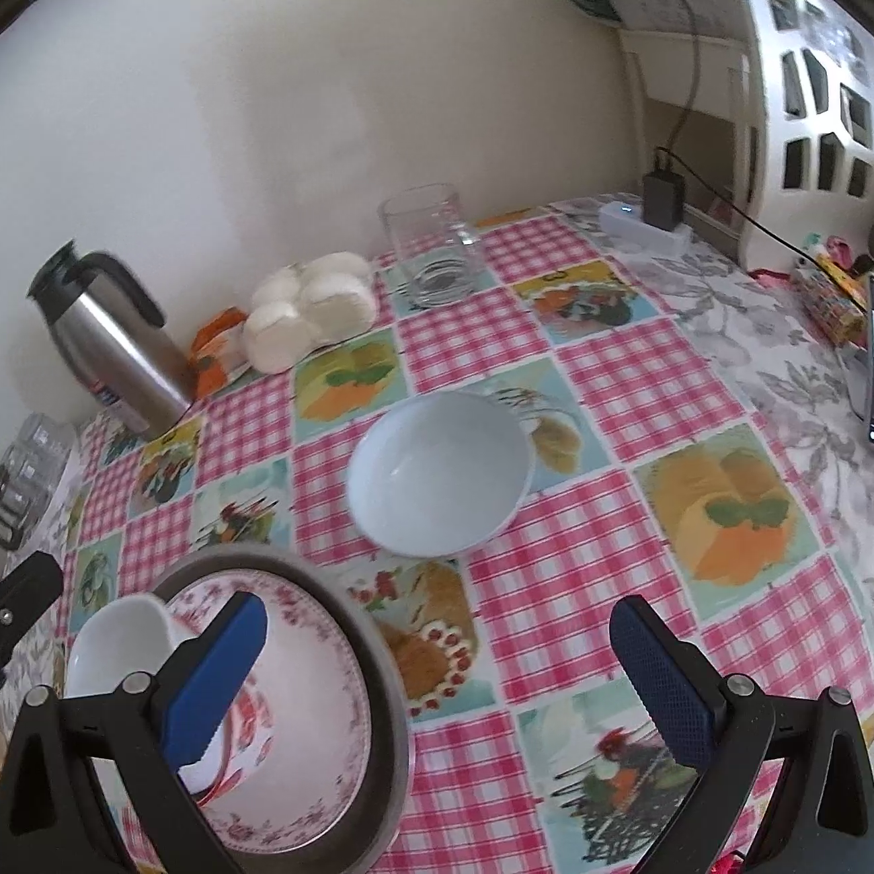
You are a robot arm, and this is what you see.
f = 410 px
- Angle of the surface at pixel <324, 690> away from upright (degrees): 79
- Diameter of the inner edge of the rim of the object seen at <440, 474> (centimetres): 10.3
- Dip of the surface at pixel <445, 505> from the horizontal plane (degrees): 3
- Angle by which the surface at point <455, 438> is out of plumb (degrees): 56
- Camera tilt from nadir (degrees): 39
